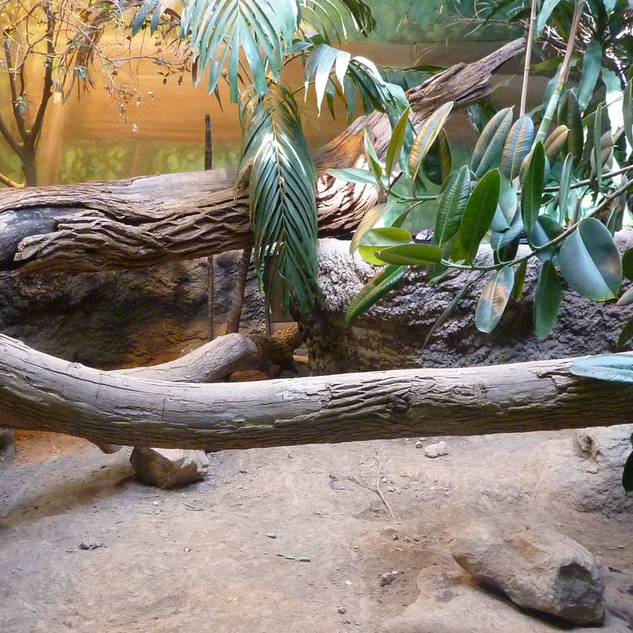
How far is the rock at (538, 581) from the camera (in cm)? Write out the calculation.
Edge pixels: (451, 543), (604, 592)
True size: about 31.3 cm
Apparent size = sqrt((604 - 451)^2 + (592 - 543)^2) = 161 px
Focal length: about 880 px
Distance from the camera = focal length * true size / apparent size = 880 * 31.3 / 161 = 171.1 cm
